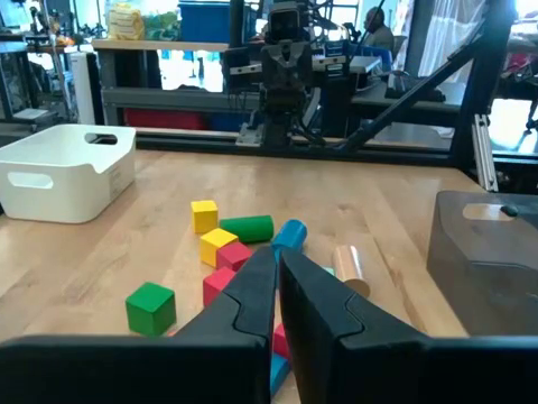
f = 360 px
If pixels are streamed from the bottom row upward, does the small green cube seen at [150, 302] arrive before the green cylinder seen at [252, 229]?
yes
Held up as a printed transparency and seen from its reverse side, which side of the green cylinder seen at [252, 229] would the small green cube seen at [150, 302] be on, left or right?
right
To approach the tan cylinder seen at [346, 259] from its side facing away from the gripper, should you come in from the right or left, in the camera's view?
right
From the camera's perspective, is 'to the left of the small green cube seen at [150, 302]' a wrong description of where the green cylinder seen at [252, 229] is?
yes
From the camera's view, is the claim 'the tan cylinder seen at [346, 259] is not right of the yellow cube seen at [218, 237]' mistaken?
yes
